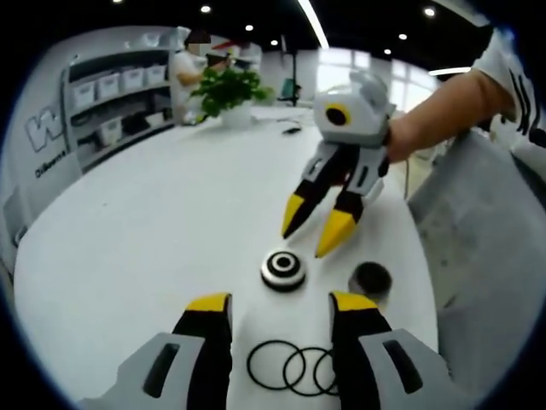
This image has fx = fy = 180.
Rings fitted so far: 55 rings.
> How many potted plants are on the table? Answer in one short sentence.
There is one potted plant on the table.
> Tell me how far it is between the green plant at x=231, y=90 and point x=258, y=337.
78.1 centimetres
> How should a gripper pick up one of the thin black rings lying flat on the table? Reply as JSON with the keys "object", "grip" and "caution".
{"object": "thin black ring", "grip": "pinch one side of the ring lightly between the fingertips, close to the table", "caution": "lift slowly so that overlapping rings do not come up with it"}
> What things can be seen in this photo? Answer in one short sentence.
There is a white table with thin black rings, a round black and silver part, a dark cylindrical object, a green plant, grippers with yellow tips, and shelves with bins behind.
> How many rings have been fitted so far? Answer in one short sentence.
So far, 55 rings have been fitted.
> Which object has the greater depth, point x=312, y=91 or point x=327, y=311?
Point x=312, y=91
